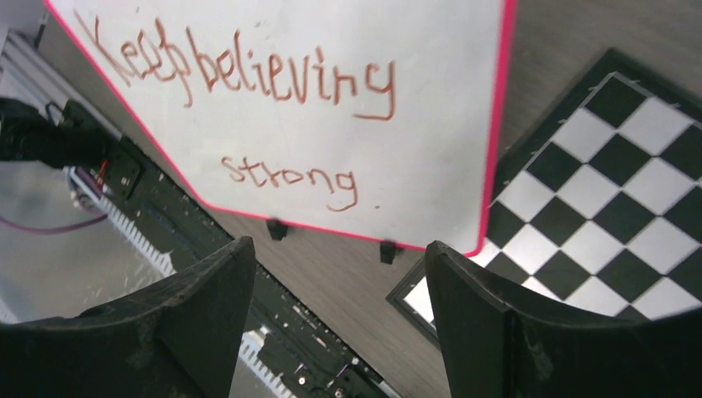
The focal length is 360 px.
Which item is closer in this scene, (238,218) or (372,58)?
(372,58)

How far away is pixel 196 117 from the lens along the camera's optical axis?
0.331m

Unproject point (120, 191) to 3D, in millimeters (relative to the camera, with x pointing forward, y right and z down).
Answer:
(559, -355, -18)

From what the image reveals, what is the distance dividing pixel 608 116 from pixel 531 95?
6.7cm

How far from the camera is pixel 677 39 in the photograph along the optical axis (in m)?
0.296

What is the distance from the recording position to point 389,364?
0.420 m

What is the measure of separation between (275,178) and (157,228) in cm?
28.7

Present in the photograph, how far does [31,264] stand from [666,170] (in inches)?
37.41

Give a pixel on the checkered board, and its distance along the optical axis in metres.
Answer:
(613, 191), 0.306 metres

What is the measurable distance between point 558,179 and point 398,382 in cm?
28.2

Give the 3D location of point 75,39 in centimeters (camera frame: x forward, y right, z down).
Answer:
(30.7, -23.5, -14.2)

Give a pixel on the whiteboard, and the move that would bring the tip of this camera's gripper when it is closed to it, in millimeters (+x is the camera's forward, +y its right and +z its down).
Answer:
(439, 125), offset (90, 65, -70)

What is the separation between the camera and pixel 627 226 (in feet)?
0.995

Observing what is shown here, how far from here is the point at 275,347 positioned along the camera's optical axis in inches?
18.68

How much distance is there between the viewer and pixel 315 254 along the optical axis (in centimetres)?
44.5

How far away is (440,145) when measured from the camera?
9.89 inches

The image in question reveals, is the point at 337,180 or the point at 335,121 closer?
the point at 335,121

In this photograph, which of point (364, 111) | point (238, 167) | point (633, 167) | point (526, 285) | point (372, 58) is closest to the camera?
point (372, 58)

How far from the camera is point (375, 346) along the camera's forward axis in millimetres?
425
